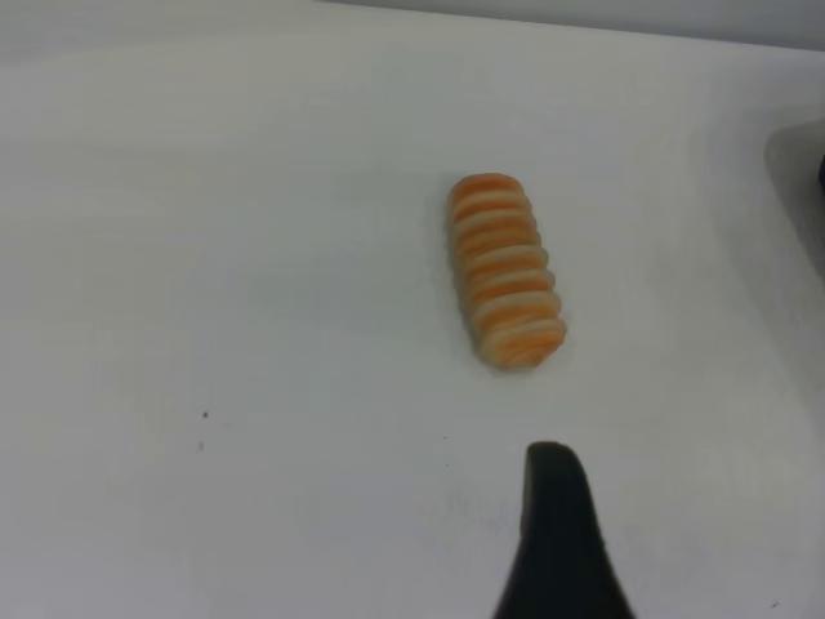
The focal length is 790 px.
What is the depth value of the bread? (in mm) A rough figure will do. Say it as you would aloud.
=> five hundred twenty-five millimetres
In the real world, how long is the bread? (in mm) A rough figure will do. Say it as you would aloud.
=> one hundred forty-six millimetres
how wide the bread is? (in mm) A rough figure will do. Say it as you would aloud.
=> sixty-nine millimetres
